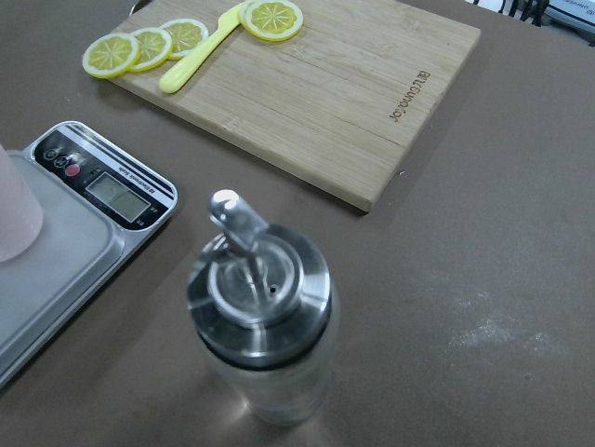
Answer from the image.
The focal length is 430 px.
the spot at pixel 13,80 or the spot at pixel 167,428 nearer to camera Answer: The spot at pixel 167,428
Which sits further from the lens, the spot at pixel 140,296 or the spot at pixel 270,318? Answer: The spot at pixel 140,296
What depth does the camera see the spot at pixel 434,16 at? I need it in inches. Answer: 17.4 inches
